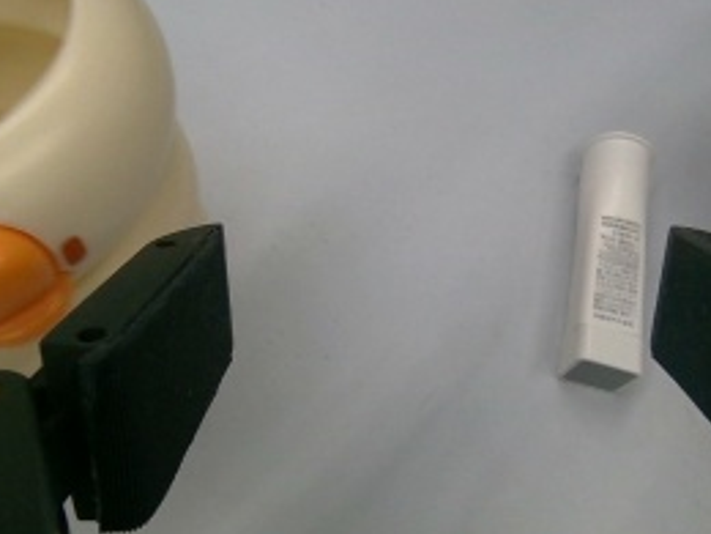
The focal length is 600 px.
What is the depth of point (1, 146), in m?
0.086
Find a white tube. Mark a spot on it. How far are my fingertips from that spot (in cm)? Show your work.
Where the fingertips would meet: at (457, 268), depth ~ 11.2 cm
White tube: at (602, 332), depth ~ 17.4 cm
Ahead = object depth - fingertip depth = 17.4 - 11.2 = 6.2 cm
Right of the fingertips ~ 4.8 cm
Down from the fingertips ~ 2.0 cm
Straight-line distance = sqrt(ahead**2 + right**2 + down**2) = sqrt(6.2**2 + 4.8**2 + 2.0**2) = 8.1 cm
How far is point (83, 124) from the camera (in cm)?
9.4
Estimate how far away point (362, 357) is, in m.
0.181
